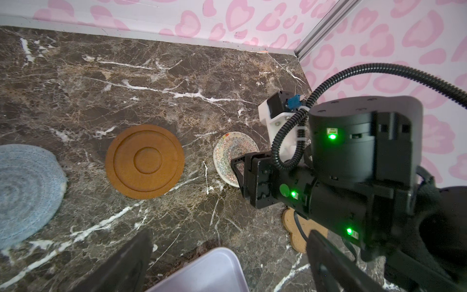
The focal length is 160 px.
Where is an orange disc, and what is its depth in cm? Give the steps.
Position in the image: (145, 157)
Endpoints: (144, 124), (144, 199)
Apparent size = 199 - 124 = 75 px
True size: about 10.7 cm
Distance = focal length * true size / apparent size = 160 * 10.7 / 75 = 22.8 cm
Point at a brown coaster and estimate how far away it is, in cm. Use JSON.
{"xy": [297, 236], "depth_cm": 32.4}
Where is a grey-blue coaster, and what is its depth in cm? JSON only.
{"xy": [36, 203], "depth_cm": 19.1}
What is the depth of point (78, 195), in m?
0.213
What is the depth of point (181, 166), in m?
0.267
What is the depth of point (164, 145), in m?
0.268
